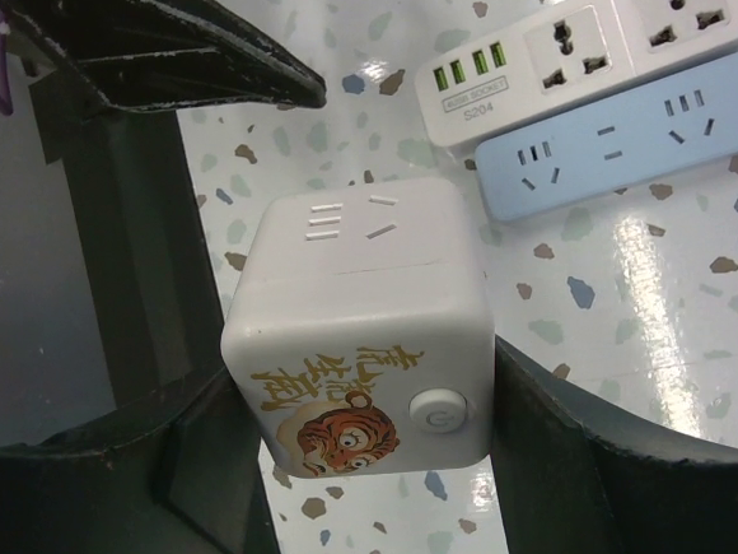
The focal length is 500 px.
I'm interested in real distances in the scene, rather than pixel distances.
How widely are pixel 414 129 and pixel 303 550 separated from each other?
29.0 centimetres

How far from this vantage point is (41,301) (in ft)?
1.36

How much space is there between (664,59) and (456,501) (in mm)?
264

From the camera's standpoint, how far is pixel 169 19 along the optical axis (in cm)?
14.8

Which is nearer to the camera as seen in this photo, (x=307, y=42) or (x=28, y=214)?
(x=307, y=42)

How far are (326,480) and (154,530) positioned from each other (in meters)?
0.28

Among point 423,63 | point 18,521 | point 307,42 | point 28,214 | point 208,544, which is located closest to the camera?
point 18,521

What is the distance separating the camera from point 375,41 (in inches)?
12.27

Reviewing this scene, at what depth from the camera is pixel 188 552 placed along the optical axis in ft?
0.28

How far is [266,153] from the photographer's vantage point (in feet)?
1.12

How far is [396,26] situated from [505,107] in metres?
0.10

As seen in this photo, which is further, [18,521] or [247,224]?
[247,224]

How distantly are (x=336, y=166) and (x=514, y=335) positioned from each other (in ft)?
0.50

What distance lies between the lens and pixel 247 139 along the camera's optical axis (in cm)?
34.6

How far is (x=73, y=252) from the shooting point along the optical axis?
0.40m

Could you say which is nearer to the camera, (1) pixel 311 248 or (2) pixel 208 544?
(2) pixel 208 544

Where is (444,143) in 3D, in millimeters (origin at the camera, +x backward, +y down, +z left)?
(-268, -71, -40)

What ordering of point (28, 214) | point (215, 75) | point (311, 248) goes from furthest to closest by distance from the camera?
point (28, 214) > point (215, 75) > point (311, 248)

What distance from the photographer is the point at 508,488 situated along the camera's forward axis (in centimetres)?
11.4

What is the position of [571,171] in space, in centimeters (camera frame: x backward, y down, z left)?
(-24.9, -5.3, -10.2)

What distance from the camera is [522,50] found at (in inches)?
9.90

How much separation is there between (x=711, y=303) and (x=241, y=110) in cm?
31.0

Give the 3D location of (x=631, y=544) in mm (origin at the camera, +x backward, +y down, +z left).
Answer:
(-61, 34, -33)
